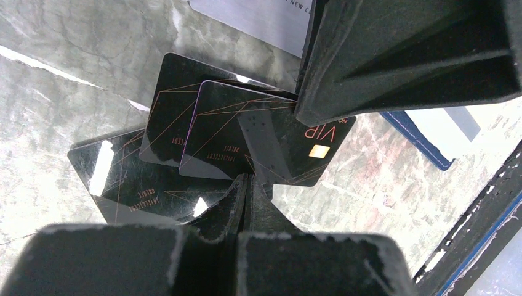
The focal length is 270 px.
(1) If the gripper must move toward the black VIP card at <140, 191>, should it shift left or right in this view?
Solution: Left
(2) Which side of the silver-white card at <273, 20> would I tap, right or left as seen in the image, to move it farther from the black VIP card at <140, 191>?
Solution: Left
(3) Ranking the objects by how close they appear to the image's bottom edge, closest first, does the black VIP card at <140, 191> rank above the silver-white card at <273, 20>?
Solution: Yes
(4) If you swept your eyes down from the top edge of the picture, which of the silver-white card at <273, 20> or the black VIP card at <140, 191> would you come to first?
Solution: The silver-white card
